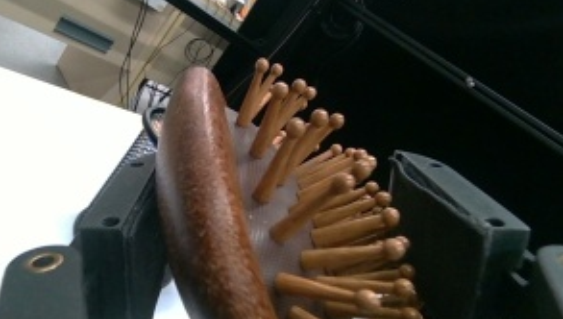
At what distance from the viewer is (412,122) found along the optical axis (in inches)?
54.31

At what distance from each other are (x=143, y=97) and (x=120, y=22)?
358mm

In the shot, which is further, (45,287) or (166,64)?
(166,64)

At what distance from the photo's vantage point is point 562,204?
112.7cm

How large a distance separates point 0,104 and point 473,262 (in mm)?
376

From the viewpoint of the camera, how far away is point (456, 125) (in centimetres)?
129.1

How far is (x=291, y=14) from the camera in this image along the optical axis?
146.9 cm

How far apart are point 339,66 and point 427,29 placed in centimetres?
32.3

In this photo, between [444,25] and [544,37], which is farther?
[444,25]

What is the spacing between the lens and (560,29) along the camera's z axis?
1179 millimetres

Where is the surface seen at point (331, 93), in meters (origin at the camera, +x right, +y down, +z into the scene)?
(0.179, -0.246, 1.576)

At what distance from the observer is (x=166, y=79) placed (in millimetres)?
1731

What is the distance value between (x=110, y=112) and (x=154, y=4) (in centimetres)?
110.8

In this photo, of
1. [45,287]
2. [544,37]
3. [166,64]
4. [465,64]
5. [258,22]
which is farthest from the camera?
[166,64]

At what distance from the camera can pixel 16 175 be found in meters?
0.275

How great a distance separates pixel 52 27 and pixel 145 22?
0.320 meters

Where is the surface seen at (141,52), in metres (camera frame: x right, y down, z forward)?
(-0.550, -0.417, 1.578)

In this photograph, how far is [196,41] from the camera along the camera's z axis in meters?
1.684

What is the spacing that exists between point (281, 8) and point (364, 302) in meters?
1.493

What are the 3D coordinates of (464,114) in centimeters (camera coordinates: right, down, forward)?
(52.8, -13.2, 128.0)

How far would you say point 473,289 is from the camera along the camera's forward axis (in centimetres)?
8.2

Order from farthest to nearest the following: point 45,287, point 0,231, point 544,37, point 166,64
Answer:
point 166,64, point 544,37, point 0,231, point 45,287

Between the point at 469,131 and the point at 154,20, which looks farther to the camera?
the point at 154,20
